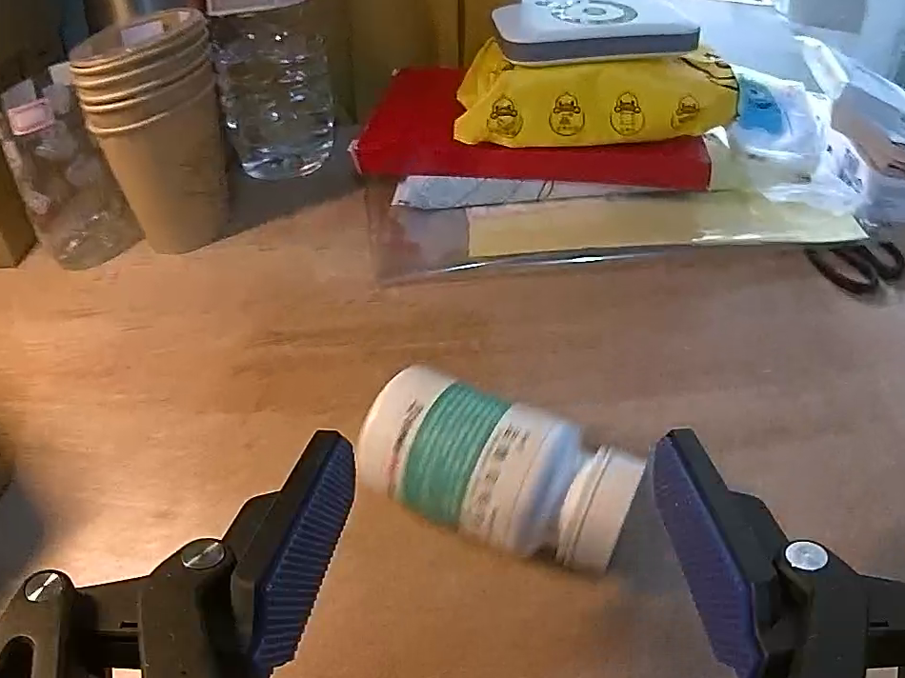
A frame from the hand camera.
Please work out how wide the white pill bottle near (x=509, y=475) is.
39mm.
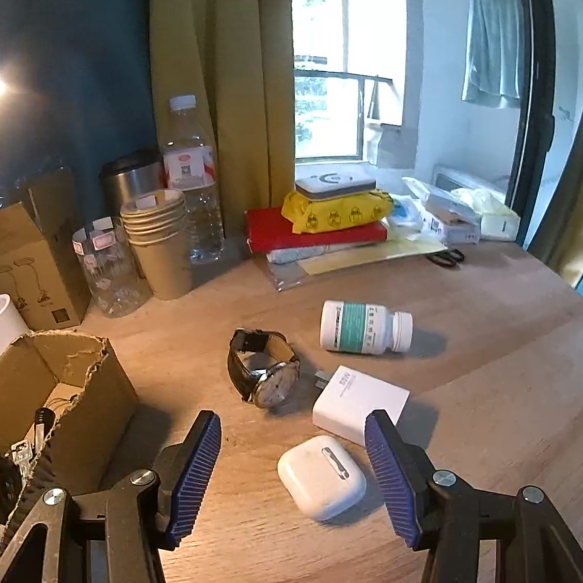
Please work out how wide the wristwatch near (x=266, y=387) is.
54mm.
